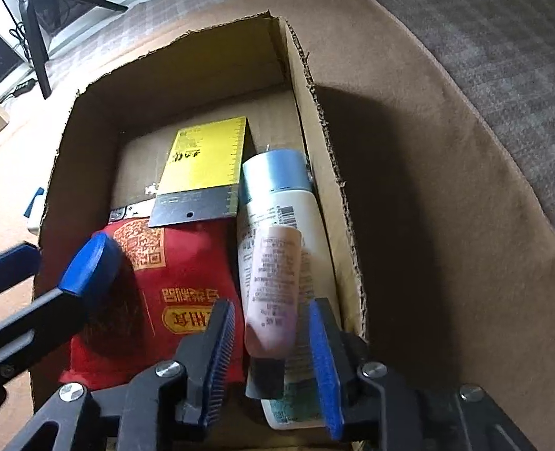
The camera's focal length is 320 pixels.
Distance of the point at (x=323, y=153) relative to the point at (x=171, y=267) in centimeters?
They're about 8.8cm apart.
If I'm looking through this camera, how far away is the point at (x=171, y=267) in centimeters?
14.6cm from the camera.
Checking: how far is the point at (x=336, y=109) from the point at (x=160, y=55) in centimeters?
That's roughly 13.1cm.
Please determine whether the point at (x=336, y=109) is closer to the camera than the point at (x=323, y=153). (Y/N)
N
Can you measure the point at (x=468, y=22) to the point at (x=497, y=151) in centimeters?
Close to 15.9cm.
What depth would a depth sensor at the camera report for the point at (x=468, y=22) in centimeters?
It's 22.7cm away.
